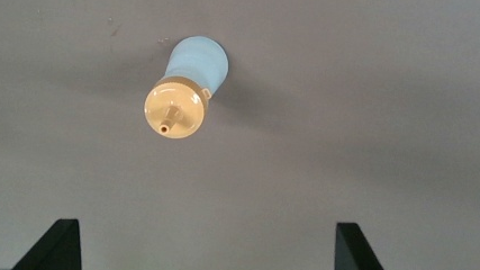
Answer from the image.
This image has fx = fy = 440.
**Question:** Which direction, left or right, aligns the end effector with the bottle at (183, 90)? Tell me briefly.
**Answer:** Compared with the jaws, the bottle at (183, 90) is off to the left.

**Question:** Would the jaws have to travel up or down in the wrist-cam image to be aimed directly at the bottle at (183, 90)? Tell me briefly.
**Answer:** In image space, the end effector points at the bottle at (183, 90) after moving up.

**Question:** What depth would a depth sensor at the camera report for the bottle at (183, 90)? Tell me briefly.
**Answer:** From the viewpoint of this photo, the bottle at (183, 90) is 37.3 cm away.

